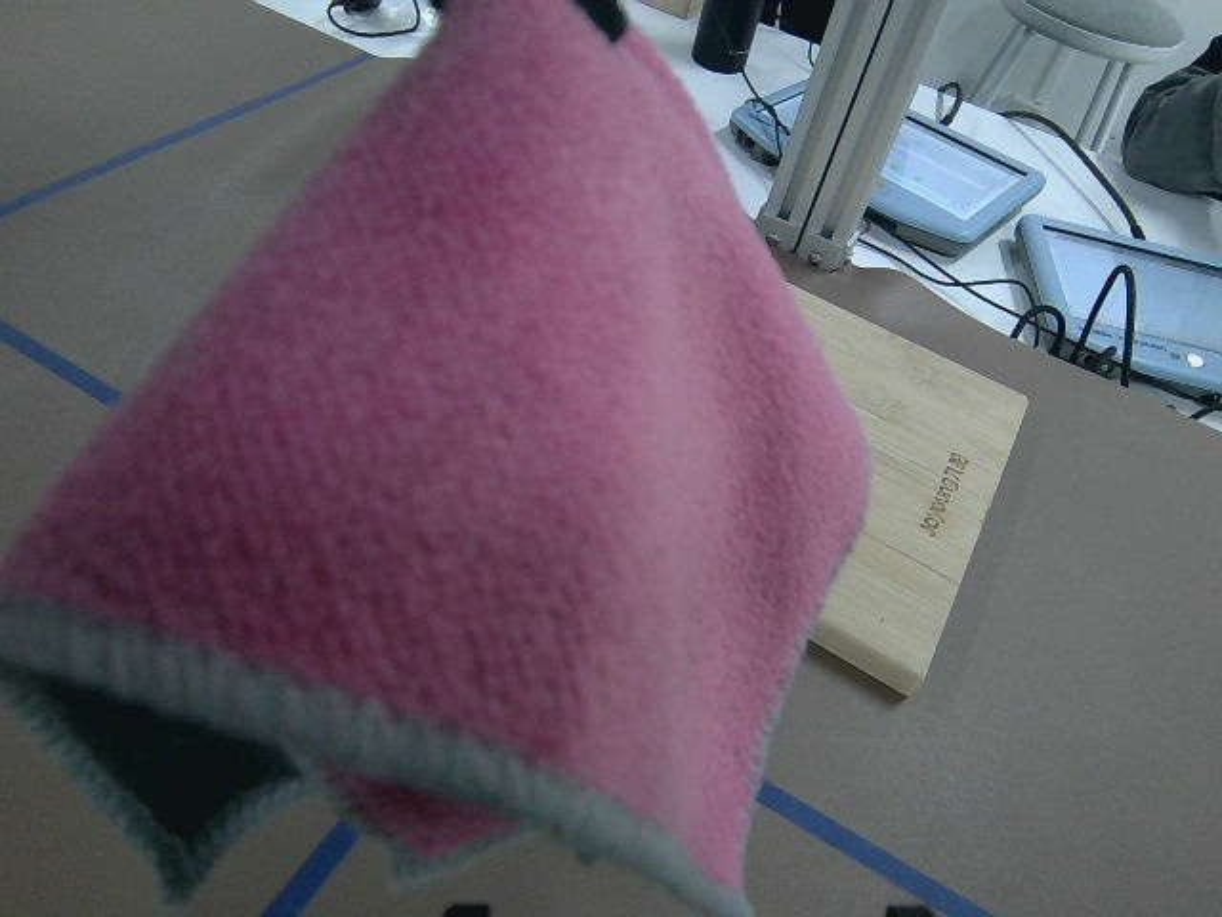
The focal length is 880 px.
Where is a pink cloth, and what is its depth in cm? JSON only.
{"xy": [493, 467], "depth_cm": 10.8}
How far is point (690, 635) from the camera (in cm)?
13.2
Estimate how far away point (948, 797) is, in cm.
36.5
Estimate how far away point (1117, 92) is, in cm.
184.4
